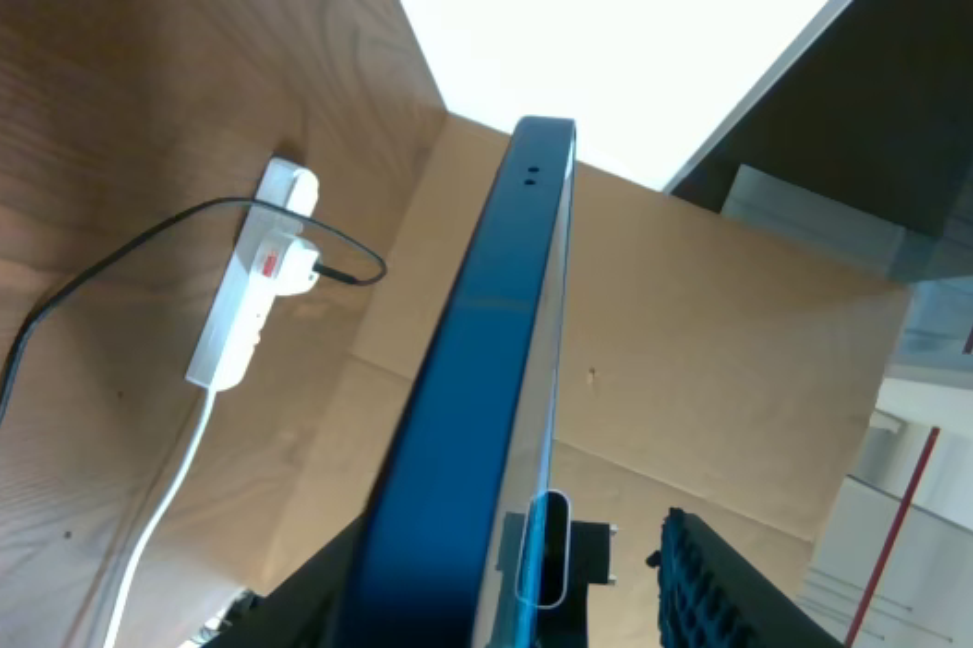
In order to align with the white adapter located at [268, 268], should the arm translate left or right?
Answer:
left
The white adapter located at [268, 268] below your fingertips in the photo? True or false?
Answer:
false
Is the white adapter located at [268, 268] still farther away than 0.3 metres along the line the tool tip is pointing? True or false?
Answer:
true
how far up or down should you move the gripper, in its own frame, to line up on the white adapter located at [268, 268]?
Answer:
0.093 metres down
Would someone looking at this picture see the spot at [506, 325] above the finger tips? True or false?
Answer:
true
